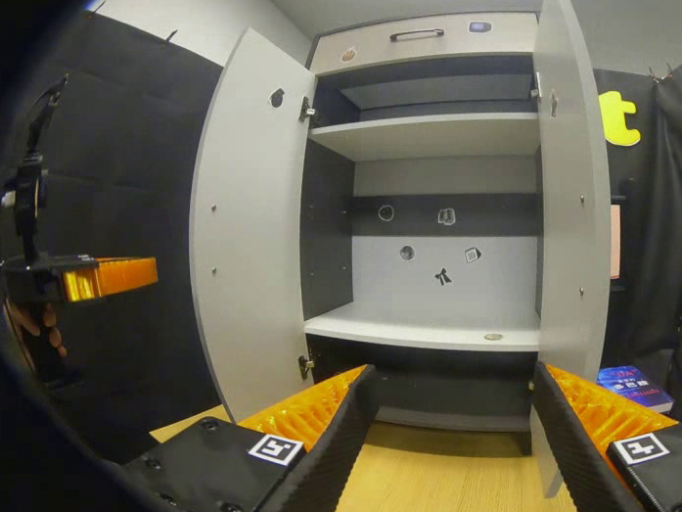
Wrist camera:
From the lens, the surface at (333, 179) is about 655 millimetres away.
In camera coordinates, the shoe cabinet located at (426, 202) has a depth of 667 millimetres.
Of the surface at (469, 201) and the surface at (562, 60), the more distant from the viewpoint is the surface at (469, 201).
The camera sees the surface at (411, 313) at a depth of 646 millimetres.
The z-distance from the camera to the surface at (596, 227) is 168 millimetres.
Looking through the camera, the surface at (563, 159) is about 251 millimetres away.
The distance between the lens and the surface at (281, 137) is 485 millimetres.
